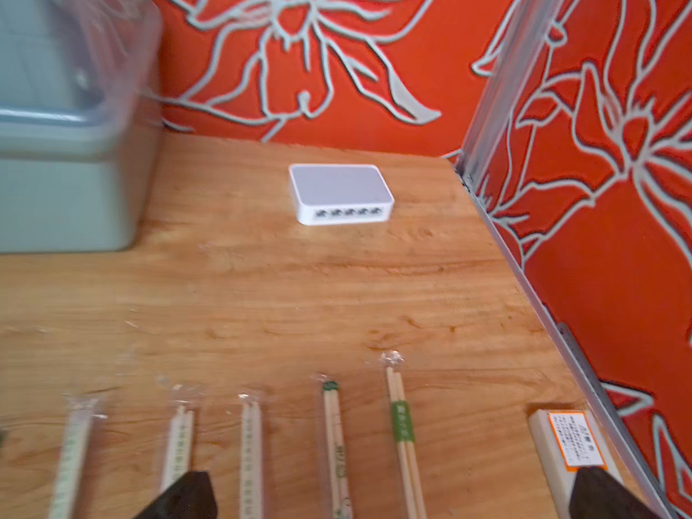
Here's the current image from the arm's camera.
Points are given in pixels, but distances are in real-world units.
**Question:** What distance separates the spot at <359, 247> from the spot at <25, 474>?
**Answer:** 27.5 cm

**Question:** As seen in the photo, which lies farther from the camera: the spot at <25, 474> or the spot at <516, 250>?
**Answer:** the spot at <516, 250>

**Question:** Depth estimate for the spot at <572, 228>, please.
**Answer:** 40.0 cm

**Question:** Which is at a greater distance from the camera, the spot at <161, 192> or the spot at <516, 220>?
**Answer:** the spot at <516, 220>

